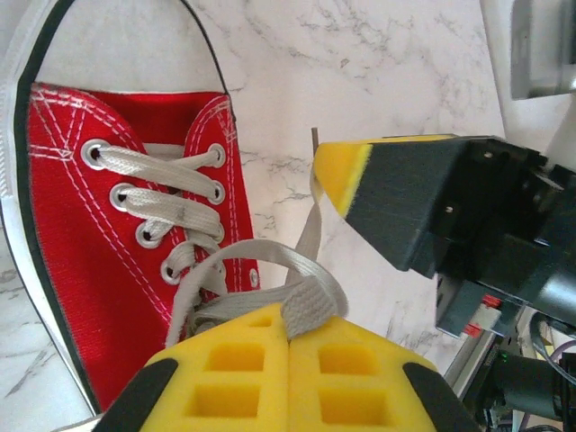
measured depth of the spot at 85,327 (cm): 11.5
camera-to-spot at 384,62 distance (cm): 32.6
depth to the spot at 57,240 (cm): 11.2
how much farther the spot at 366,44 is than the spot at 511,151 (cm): 17.8
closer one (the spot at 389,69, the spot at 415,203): spot at 415,203
